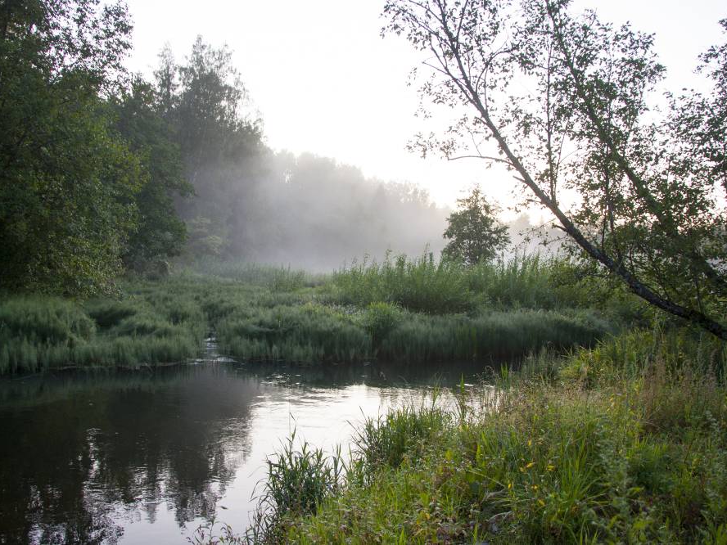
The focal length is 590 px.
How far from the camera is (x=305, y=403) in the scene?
366 inches

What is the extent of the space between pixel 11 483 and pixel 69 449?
3.55ft

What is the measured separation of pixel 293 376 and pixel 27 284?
23.9ft

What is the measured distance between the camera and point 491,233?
23.3 metres

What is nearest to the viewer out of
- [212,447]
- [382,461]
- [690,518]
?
[690,518]

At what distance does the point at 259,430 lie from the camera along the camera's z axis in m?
7.84

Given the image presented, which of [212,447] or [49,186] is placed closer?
[212,447]

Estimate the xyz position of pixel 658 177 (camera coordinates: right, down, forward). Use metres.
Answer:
(3.83, -1.23, 7.58)

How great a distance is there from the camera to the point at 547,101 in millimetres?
8023

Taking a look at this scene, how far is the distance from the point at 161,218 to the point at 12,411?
66.7 feet

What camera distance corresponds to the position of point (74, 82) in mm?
13661

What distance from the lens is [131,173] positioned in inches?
690

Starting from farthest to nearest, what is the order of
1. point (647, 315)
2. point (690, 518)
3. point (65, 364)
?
point (65, 364), point (647, 315), point (690, 518)

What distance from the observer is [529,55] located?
8.06 m

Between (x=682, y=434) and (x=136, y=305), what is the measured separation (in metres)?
14.1

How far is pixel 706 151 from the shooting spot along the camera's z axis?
7.25 metres

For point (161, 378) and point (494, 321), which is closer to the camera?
point (161, 378)

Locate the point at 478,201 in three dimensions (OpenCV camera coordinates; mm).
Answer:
(4469, -2748, 22706)

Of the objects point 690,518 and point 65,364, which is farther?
point 65,364

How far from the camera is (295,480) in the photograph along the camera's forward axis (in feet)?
17.0

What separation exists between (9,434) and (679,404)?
7.71 meters

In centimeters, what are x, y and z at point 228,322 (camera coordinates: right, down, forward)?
(-342, 128, 1488)

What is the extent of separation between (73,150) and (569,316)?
520 inches
